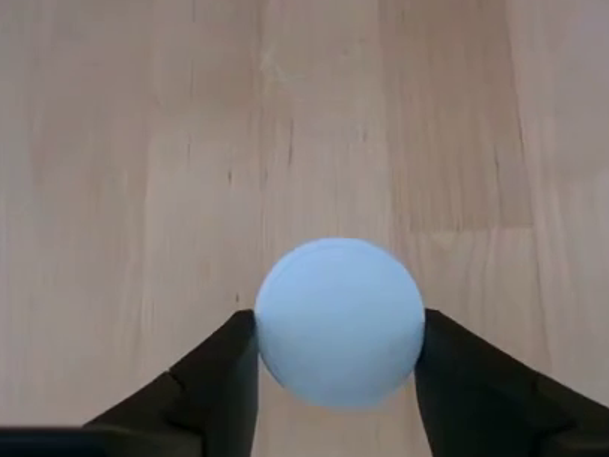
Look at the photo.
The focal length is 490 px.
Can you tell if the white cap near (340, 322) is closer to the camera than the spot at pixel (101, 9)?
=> Yes
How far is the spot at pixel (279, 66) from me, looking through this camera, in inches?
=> The depth is 7.5 in.
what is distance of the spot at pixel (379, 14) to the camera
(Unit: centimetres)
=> That's 19.0 cm.
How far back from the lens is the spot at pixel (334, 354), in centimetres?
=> I'd say 9.6 cm.
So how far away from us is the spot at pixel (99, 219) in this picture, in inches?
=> Estimated at 7.2 in.
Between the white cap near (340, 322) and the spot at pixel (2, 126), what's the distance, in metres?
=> That's roughly 0.178 m.
